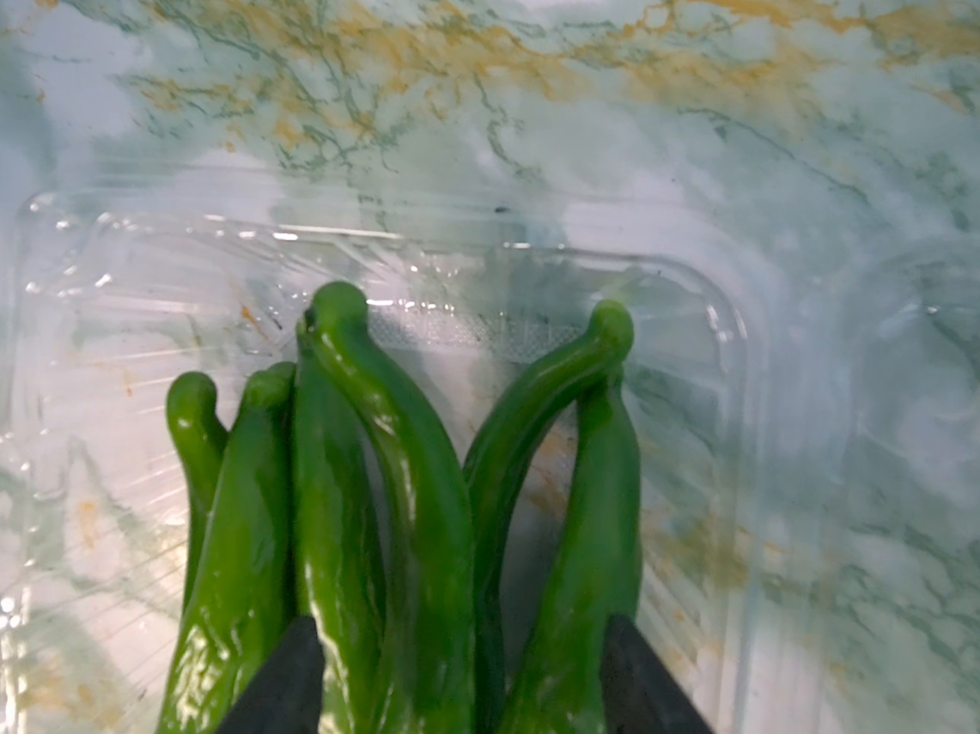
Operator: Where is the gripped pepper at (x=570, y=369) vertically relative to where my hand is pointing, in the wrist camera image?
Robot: up: 1.8 cm
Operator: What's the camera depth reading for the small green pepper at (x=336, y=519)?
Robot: 12.2 cm
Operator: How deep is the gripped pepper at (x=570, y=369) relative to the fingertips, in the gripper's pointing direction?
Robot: 5.4 cm
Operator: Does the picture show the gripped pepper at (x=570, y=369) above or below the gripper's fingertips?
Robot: above
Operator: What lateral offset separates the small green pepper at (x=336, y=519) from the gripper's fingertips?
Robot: left: 2.3 cm
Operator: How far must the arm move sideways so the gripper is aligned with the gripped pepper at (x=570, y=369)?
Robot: right: 2.9 cm
